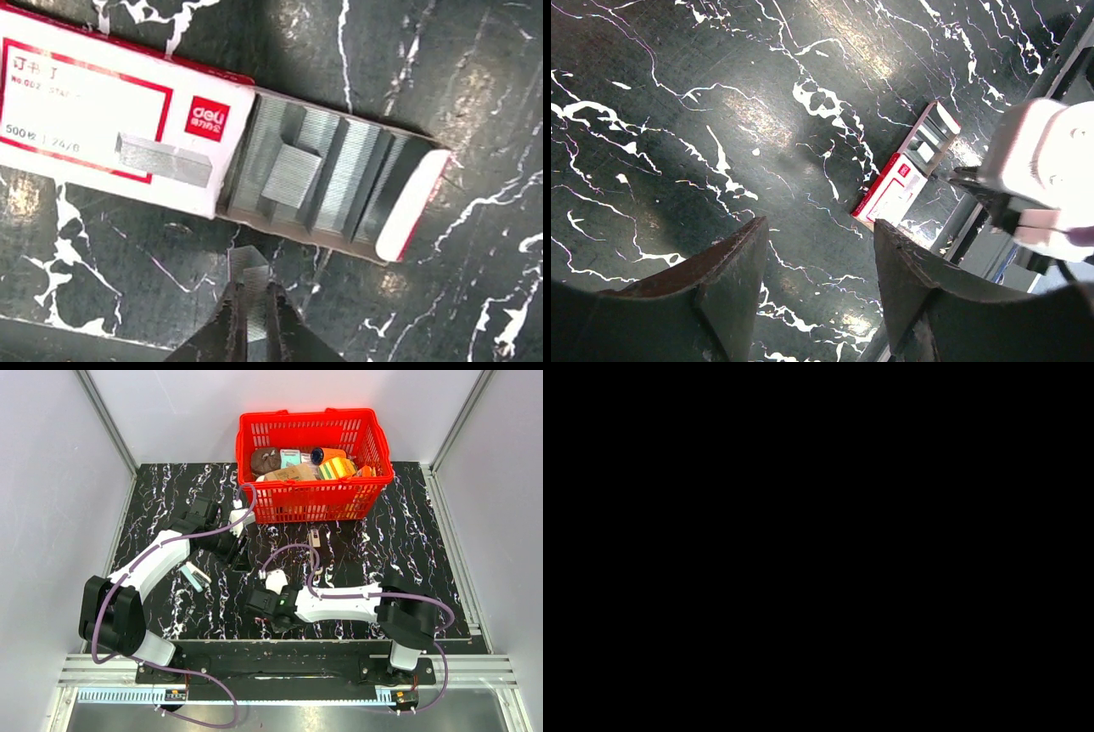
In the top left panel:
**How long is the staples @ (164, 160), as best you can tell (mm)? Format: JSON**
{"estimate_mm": 26}

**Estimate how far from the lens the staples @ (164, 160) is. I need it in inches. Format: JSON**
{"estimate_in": 5.4}

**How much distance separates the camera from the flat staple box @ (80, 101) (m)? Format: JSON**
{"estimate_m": 0.128}

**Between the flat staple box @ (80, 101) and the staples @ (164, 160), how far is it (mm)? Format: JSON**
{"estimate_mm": 26}

